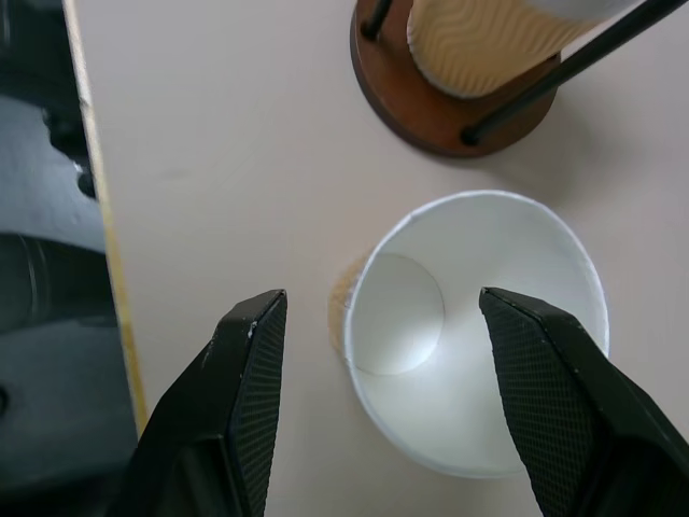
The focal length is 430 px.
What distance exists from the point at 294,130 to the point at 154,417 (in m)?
0.153

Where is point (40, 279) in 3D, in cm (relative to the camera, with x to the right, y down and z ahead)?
(-25.9, 1.9, 36.5)

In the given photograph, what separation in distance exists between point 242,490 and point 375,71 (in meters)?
0.175

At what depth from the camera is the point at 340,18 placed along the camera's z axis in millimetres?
201

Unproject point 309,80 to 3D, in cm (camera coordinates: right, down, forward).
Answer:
(-1.4, -8.2, 19.5)

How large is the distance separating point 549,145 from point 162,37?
0.191 meters

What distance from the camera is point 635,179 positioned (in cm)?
22.5

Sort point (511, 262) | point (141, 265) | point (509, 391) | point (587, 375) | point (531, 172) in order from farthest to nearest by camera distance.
point (531, 172)
point (141, 265)
point (511, 262)
point (509, 391)
point (587, 375)

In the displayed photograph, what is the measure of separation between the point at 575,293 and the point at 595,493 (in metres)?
0.071

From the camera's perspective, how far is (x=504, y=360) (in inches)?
3.59

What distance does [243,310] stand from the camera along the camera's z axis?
0.085 metres

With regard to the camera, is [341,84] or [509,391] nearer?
[509,391]

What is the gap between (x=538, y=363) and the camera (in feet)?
0.246

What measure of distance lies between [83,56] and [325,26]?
106 millimetres

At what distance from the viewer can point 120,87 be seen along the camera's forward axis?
177mm

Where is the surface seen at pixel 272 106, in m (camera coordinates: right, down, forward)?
(-0.030, -0.068, 0.191)

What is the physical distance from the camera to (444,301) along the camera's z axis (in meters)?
0.197

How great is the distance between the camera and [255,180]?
18.6 centimetres

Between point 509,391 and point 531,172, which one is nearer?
point 509,391

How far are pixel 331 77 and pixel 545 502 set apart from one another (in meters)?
0.182

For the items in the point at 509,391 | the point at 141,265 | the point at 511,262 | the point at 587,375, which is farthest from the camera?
the point at 141,265

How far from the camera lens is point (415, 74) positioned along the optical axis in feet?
0.628

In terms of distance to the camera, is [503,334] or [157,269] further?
[157,269]
